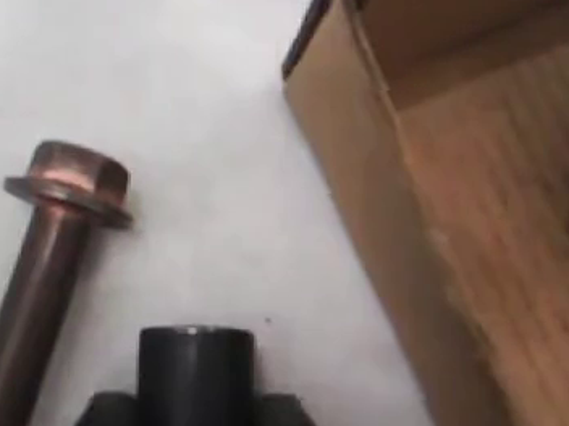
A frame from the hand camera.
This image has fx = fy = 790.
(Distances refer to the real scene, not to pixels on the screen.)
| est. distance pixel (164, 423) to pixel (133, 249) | 0.03 m |
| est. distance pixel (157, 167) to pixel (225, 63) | 0.02 m |
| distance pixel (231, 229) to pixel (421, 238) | 0.04 m |
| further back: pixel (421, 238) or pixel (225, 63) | Pixel (225, 63) |
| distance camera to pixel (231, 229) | 0.13 m |
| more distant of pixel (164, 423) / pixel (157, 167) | Pixel (157, 167) |
